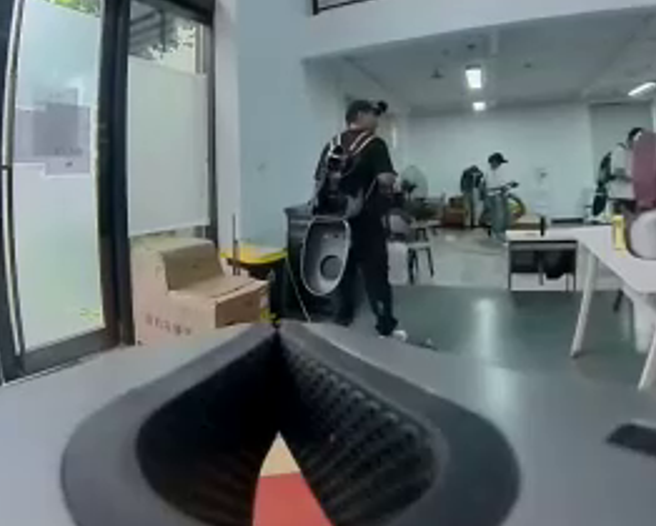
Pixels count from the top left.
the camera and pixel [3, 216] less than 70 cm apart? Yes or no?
no
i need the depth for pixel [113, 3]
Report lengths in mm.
Somewhere near 1725 mm.
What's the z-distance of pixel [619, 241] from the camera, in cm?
It's 141.5 cm away.
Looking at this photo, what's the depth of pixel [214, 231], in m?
I'd estimate 2.963 m.
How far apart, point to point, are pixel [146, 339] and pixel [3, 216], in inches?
approx 42.5 in
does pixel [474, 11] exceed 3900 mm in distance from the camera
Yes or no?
no
